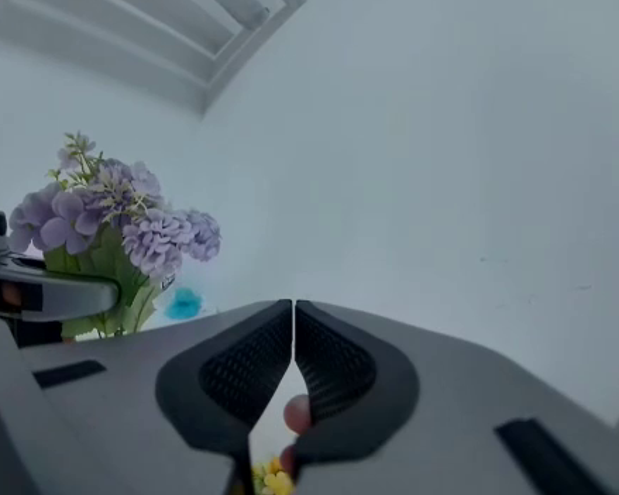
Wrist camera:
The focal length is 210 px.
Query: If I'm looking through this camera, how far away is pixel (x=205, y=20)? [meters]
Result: Approx. 0.544 m
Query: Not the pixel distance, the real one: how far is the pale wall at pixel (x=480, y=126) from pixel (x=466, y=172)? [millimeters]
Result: Approx. 117 mm
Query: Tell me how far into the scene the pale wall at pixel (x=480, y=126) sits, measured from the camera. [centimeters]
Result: Approx. 35.8 cm
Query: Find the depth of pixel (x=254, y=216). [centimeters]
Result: Approx. 67.0 cm
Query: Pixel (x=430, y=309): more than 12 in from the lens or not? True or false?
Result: True
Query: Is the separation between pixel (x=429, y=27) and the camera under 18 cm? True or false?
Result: False
